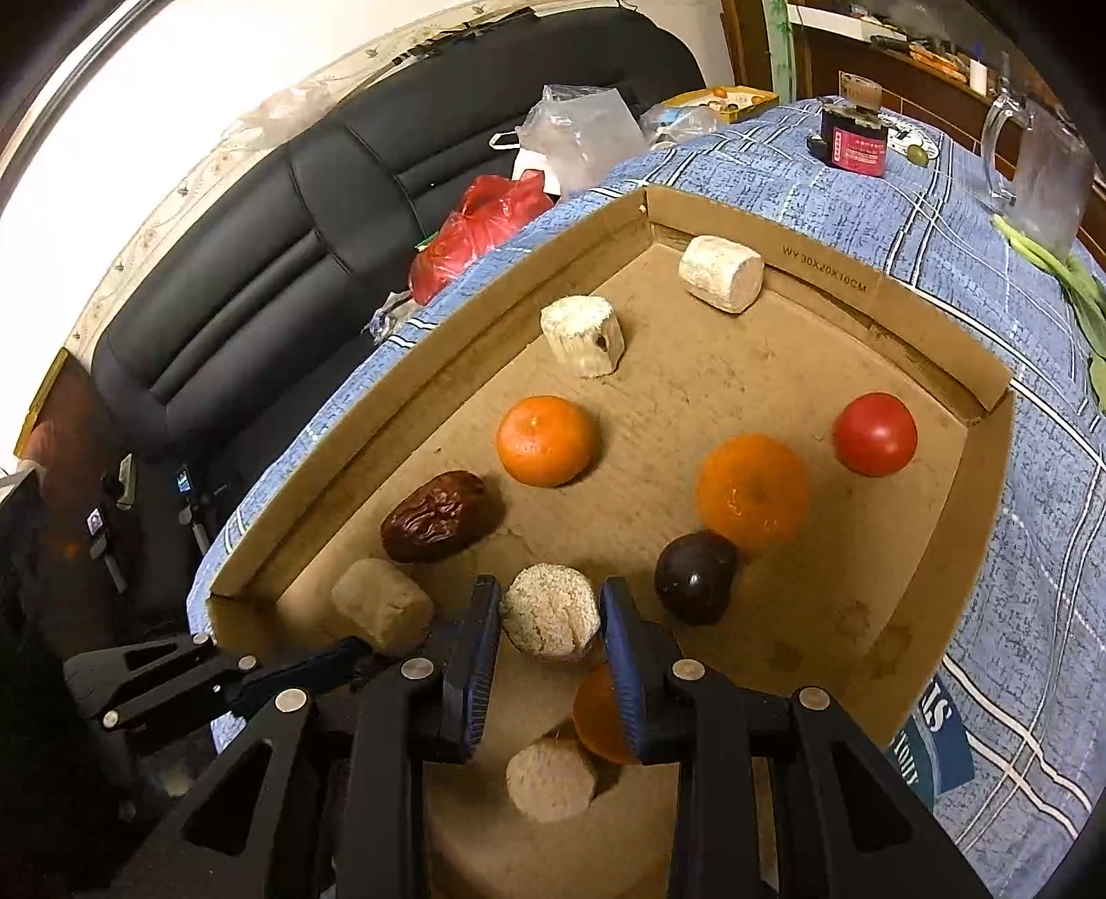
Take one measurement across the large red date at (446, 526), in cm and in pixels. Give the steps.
Actual size ≈ 2.7 cm
Edges: (422, 484), (460, 551)
Apparent size = √((460 − 422)² + (551 − 484)²) = 77 px
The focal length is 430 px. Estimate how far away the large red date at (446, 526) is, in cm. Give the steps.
Distance = focal length × actual size ÷ apparent size = 430 × 2.7 ÷ 77 = 15.1 cm
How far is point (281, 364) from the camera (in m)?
0.81
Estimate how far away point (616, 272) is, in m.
0.20
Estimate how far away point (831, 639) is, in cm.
10.8
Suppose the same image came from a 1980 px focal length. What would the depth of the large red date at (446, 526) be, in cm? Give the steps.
Distance = focal length × actual size ÷ apparent size = 1980 × 2.7 ÷ 77 = 69.4 cm
